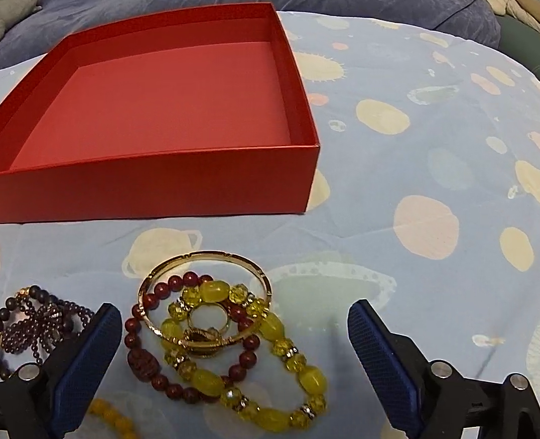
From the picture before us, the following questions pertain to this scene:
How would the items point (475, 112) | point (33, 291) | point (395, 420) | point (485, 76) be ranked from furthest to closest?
1. point (485, 76)
2. point (475, 112)
3. point (33, 291)
4. point (395, 420)

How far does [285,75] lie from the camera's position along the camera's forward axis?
0.712ft

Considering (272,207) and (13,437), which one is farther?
(272,207)

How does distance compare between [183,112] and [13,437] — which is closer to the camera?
[13,437]

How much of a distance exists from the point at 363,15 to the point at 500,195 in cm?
78.1

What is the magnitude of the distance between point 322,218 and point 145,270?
100 mm

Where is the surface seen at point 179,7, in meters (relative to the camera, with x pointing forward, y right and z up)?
(0.665, -0.222, 0.567)

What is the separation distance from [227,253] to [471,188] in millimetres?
178

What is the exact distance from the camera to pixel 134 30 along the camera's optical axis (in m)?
0.276

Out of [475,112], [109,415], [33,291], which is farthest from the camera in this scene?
[475,112]

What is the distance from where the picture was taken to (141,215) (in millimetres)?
166

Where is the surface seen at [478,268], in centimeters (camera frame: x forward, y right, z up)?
(15.5, 12.6, -2.9)

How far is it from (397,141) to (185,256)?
0.557ft

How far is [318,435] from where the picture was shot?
0.357 feet

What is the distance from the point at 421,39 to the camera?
360mm

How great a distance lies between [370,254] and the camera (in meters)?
0.161

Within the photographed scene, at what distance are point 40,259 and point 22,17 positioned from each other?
1.231 m

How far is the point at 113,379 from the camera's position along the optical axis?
4.64 inches

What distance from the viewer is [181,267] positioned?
0.154 m

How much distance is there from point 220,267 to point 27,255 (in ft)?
0.416

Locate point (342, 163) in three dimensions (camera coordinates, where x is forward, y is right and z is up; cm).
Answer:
(19.9, 4.8, 3.6)

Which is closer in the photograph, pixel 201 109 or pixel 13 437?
pixel 13 437

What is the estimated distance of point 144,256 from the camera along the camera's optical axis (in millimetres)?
156
